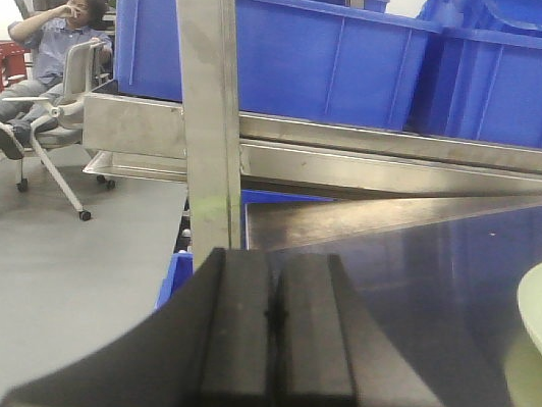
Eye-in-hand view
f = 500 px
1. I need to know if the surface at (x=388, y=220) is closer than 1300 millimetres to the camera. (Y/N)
Y
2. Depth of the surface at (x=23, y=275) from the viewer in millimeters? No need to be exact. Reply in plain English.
The camera sees the surface at (x=23, y=275) at a depth of 1997 millimetres.
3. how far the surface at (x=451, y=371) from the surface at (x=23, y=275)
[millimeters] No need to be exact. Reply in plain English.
Going straight from the surface at (x=451, y=371) to the surface at (x=23, y=275) covers 1997 millimetres.
